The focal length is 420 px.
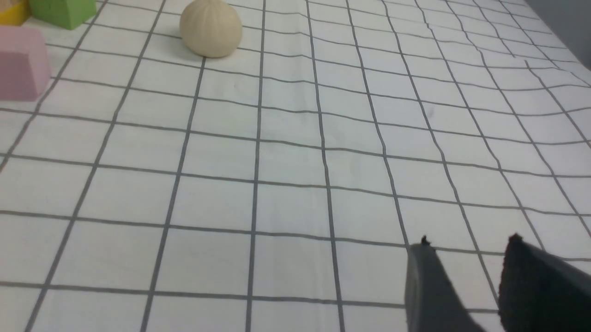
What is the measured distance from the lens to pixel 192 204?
250 millimetres

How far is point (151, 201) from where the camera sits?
246 millimetres

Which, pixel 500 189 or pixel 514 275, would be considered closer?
pixel 514 275

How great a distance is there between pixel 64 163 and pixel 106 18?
17.5 cm

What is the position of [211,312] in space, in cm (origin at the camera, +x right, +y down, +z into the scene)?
(-4.6, 6.9, 20.8)

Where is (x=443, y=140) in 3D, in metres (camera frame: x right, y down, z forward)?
(0.113, -0.027, 0.341)

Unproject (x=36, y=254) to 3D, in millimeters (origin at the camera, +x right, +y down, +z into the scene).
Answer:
(-134, 41, 211)

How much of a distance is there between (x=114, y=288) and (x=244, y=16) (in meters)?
0.303

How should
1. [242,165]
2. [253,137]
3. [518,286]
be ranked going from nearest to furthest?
[518,286], [242,165], [253,137]

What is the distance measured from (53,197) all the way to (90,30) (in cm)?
18.0

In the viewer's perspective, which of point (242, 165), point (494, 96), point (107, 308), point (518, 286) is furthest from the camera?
point (494, 96)

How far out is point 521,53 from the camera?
1.586 ft

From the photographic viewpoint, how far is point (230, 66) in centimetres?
35.5

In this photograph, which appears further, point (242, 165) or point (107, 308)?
point (242, 165)

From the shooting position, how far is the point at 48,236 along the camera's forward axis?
0.718ft

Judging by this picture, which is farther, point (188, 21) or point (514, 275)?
point (188, 21)

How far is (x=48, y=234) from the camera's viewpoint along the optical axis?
220 millimetres

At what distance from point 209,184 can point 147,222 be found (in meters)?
0.045

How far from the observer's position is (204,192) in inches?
10.16

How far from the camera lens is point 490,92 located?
0.409 metres

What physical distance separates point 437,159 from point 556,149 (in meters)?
0.121

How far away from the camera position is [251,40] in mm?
391

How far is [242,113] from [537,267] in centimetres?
24.9
